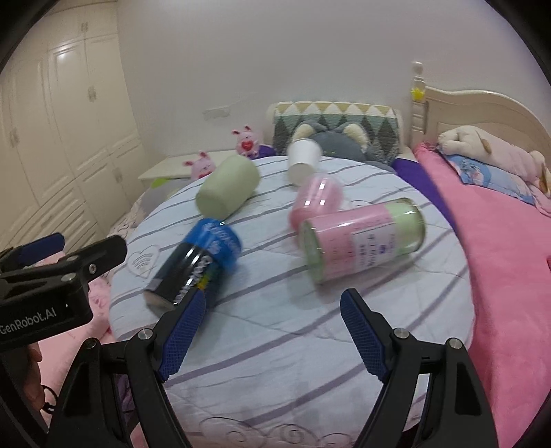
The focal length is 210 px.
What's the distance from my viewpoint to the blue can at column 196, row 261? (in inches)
around 7.2 inches

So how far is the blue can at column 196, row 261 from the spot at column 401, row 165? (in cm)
around 91.8 centimeters

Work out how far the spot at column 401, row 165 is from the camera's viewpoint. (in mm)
around 764 millimeters

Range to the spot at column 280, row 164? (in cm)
around 47.7 centimeters

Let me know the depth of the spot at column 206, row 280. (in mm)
around 187 millimeters

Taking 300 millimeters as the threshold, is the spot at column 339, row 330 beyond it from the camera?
nope

